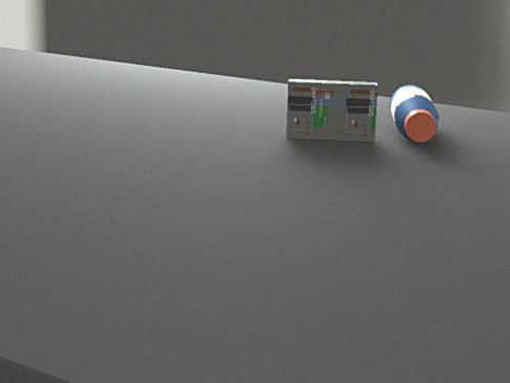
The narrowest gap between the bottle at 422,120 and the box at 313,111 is 2.1 cm.
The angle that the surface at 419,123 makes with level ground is 90°.
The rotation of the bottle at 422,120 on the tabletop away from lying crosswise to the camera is 85°.
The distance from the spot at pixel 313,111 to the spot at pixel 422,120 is 10.9 cm.
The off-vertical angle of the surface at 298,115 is 0°.
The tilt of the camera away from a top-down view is 74°.
